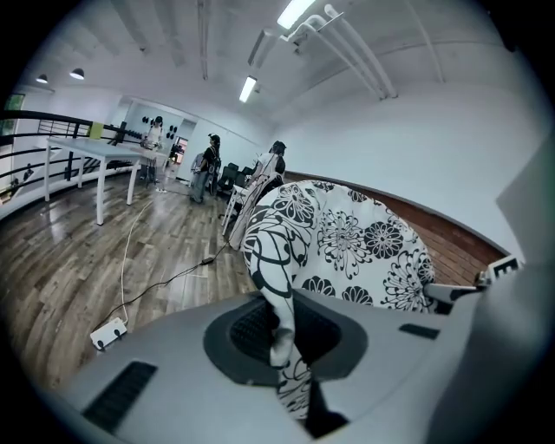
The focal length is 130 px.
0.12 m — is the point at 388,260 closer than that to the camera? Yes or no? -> no
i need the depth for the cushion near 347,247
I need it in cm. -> 20.9 cm
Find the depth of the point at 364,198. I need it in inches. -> 9.8 in
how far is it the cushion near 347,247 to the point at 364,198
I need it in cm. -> 12.2 cm
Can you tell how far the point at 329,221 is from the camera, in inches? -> 8.4 in
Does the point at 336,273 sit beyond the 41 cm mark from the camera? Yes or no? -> no
